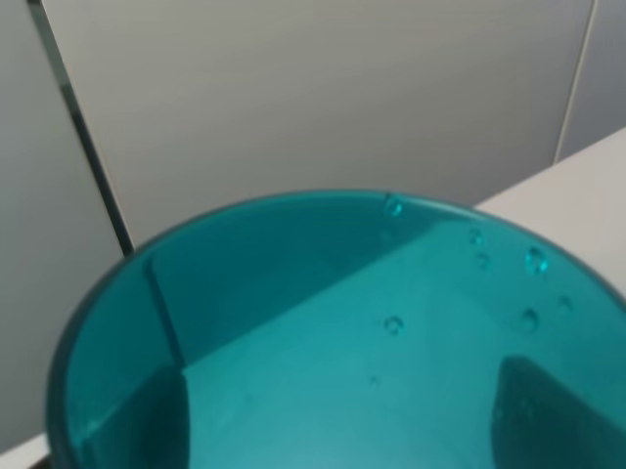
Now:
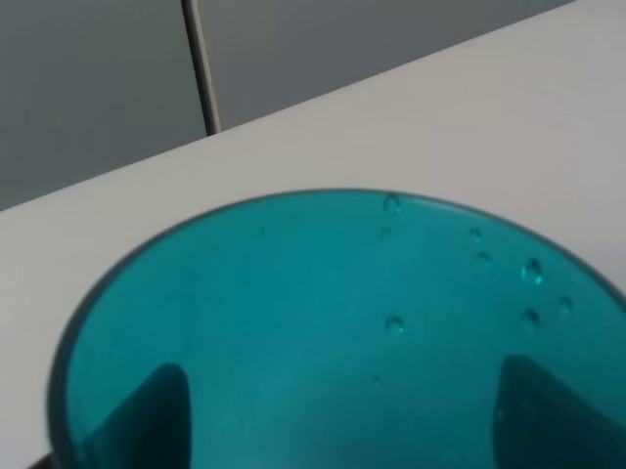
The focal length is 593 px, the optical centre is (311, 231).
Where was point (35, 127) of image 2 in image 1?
out of view
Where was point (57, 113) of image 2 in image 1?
out of view
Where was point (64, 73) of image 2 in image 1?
out of view
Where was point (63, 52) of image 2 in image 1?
out of view
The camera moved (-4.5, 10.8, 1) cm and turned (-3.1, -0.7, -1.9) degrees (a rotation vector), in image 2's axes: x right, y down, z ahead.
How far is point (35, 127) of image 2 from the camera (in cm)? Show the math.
Same point in image 1: out of view, so can't triangulate
Depth ≈ 34.1 cm
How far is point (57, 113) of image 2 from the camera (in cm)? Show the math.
Same point in image 1: out of view, so can't triangulate
Depth ≈ 34.4 cm
